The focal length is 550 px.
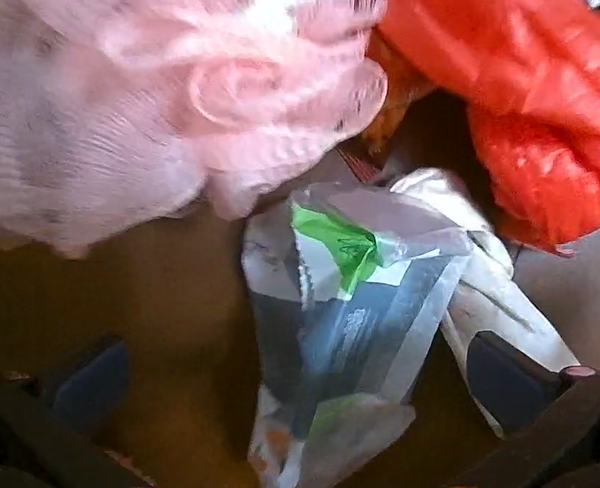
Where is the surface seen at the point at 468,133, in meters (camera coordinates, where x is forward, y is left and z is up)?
(0.206, -0.066, 0.043)

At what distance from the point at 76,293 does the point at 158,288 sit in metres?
0.036

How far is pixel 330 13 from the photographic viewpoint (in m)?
0.130

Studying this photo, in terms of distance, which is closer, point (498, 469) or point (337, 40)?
point (498, 469)

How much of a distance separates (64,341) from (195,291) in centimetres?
6.5

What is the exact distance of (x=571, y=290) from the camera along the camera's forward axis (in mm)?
214

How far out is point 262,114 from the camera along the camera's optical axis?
0.439 ft

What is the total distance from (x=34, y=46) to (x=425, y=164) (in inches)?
5.67

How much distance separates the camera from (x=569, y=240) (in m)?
0.166

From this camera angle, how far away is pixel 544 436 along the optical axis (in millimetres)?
74

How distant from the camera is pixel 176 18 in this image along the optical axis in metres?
0.124

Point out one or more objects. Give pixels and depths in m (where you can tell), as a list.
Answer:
- pink mesh puff [187, 43]
- red plastic bag [510, 36]: 0.123 m

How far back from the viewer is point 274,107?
0.133 meters

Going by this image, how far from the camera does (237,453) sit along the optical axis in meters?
0.229

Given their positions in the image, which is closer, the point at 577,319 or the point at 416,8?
the point at 416,8

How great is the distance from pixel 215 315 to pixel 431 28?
0.449ft

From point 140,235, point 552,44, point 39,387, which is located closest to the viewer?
point 39,387

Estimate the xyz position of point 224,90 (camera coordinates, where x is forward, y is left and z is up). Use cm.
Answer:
(13.0, 1.8, 3.7)
